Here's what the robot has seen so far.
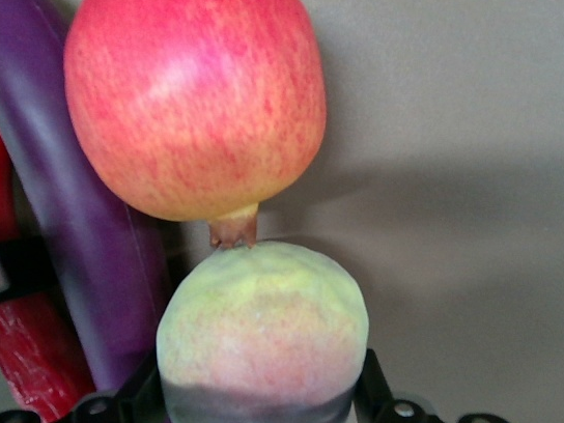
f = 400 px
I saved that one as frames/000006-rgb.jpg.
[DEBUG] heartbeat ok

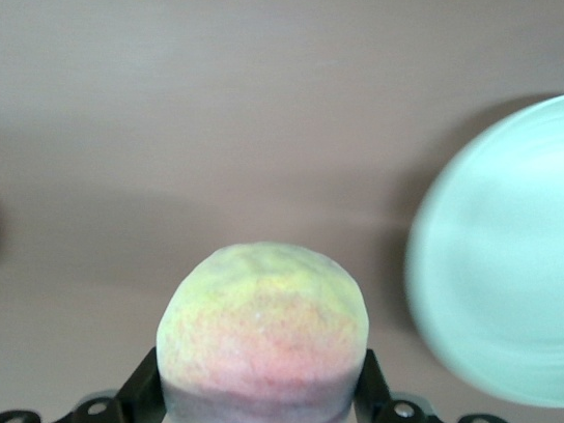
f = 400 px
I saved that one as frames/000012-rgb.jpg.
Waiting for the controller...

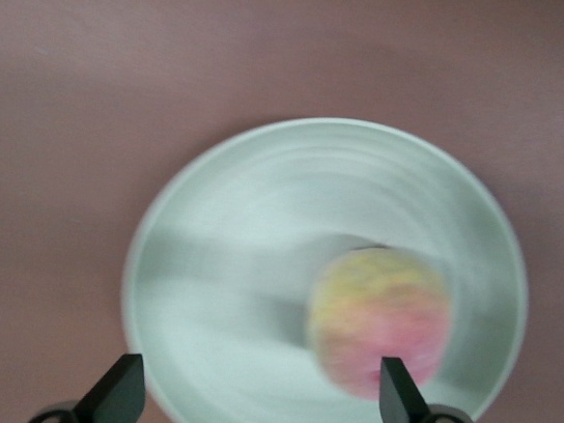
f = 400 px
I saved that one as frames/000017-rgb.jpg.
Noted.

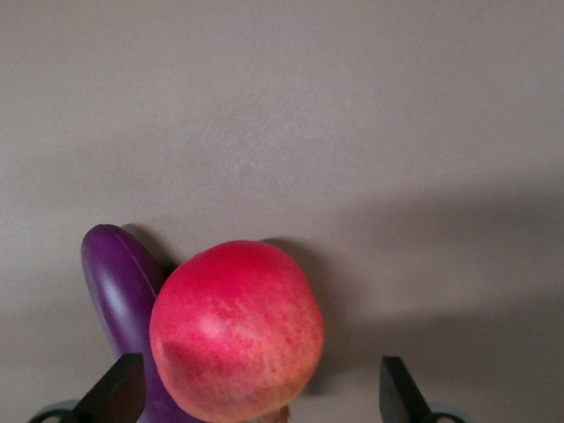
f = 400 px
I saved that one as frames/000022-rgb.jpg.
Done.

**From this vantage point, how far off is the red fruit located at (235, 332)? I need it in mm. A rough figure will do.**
150 millimetres

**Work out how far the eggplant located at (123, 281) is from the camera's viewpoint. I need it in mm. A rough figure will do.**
201 millimetres

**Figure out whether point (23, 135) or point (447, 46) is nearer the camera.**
point (447, 46)

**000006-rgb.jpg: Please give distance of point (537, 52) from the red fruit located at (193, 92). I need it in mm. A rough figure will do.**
129 millimetres

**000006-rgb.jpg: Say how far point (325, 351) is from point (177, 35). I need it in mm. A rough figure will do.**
89 millimetres

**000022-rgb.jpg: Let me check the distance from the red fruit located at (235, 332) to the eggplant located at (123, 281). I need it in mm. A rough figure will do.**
81 millimetres

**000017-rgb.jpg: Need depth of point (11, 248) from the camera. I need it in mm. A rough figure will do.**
254 millimetres

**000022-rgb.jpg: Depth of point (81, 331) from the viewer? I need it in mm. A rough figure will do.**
255 millimetres

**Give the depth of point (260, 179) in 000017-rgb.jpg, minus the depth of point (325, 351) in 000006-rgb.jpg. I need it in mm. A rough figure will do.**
115 millimetres

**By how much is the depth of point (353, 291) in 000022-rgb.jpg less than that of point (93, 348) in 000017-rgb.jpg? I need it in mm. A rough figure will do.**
59 millimetres

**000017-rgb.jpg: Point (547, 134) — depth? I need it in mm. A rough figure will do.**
217 millimetres

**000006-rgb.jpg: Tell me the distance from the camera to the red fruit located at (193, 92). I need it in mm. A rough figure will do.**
90 millimetres

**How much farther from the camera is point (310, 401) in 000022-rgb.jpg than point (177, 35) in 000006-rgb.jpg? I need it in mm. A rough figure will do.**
129 millimetres

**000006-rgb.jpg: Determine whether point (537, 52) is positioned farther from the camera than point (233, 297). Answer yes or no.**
yes

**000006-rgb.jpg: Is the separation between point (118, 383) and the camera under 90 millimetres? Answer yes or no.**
no

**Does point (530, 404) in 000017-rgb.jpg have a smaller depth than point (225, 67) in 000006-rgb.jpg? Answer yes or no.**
no

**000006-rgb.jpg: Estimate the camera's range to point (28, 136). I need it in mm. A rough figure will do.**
131 millimetres

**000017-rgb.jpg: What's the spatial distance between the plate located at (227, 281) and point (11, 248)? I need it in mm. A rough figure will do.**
138 millimetres

